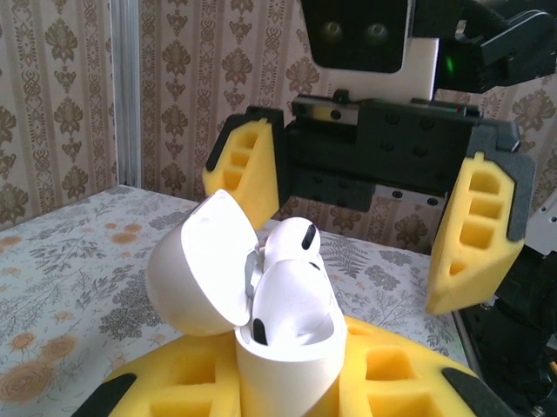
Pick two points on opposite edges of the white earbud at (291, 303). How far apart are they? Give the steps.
Actual span ~ 1.6 cm
Opposite edges: (253, 303), (332, 303)
Span in the image = 332 - 253 = 79 px
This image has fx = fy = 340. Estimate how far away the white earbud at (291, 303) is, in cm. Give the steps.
Depth = focal length * actual span / span in the image = 340 * 1.6 / 79 = 6.9 cm
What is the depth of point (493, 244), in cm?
12.1
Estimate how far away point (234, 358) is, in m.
0.070
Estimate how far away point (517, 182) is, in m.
0.130
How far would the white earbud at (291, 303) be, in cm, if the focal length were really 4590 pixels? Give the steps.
Depth = focal length * actual span / span in the image = 4590 * 1.6 / 79 = 93.0 cm
